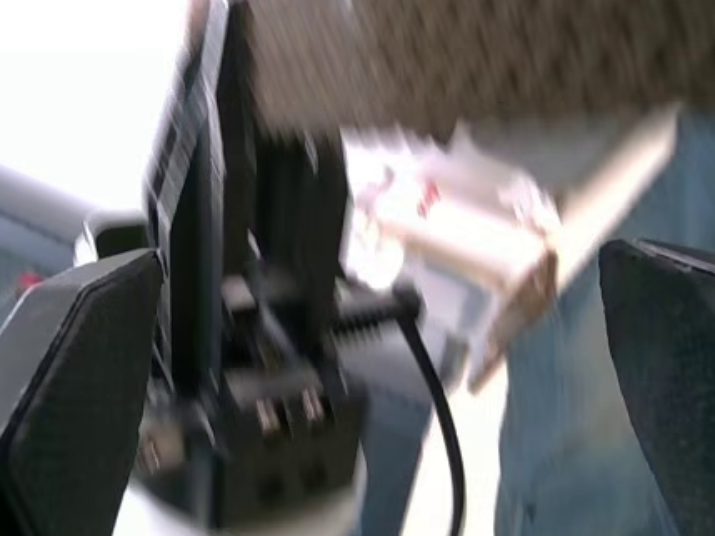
sensor-to-pixel (x=5, y=466) distance: 57 mm
sensor-to-pixel (x=427, y=207) distance: 802 mm
sensor-to-pixel (x=42, y=526) distance: 62 mm
